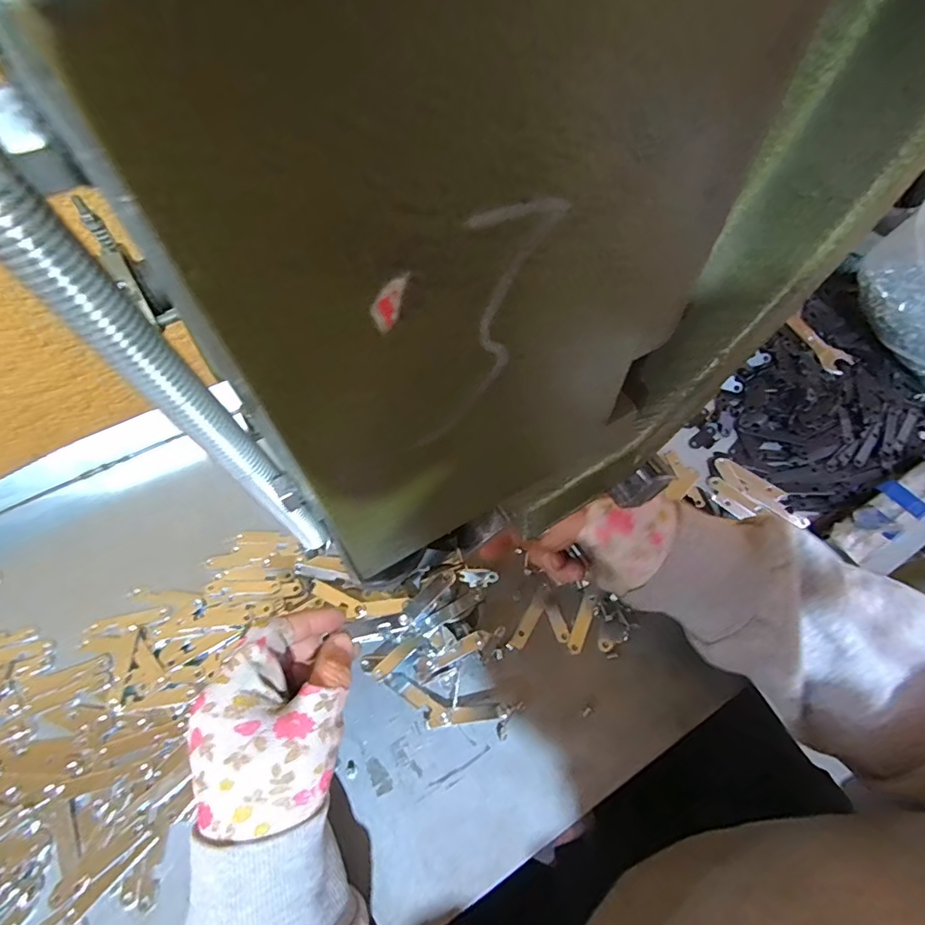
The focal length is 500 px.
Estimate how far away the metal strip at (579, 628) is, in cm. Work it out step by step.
Edge pixels: (593, 595), (572, 654)
Real span ≈ 4.4 cm
Apparent span = √((593 − 572)² + (654 − 595)²) = 63 px
Depth = focal length × real span / apparent span = 500 × 4.4 / 63 = 34.9 cm
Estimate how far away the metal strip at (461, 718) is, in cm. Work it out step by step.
Edge pixels: (424, 719), (510, 712)
Real span ≈ 5.5 cm
Apparent span = √((510 − 424)² + (719 − 712)²) = 86 px
Depth = focal length × real span / apparent span = 500 × 5.5 / 86 = 32.0 cm
